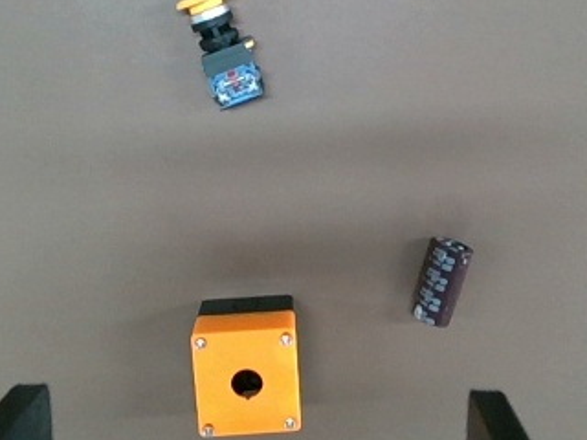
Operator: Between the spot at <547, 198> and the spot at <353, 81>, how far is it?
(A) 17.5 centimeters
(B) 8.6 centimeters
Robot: A
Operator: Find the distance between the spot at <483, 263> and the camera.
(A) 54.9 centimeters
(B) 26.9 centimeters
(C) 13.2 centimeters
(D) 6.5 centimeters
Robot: A
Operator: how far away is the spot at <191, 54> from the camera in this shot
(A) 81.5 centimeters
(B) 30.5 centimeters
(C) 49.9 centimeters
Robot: C
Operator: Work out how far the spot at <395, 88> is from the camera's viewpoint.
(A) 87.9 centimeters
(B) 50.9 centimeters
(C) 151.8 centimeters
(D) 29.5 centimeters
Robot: B
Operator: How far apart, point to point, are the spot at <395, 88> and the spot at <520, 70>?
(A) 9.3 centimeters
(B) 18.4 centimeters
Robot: A
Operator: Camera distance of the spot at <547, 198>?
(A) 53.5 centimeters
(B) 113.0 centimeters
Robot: A
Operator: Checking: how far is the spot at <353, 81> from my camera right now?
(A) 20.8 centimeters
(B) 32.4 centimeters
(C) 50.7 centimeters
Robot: C
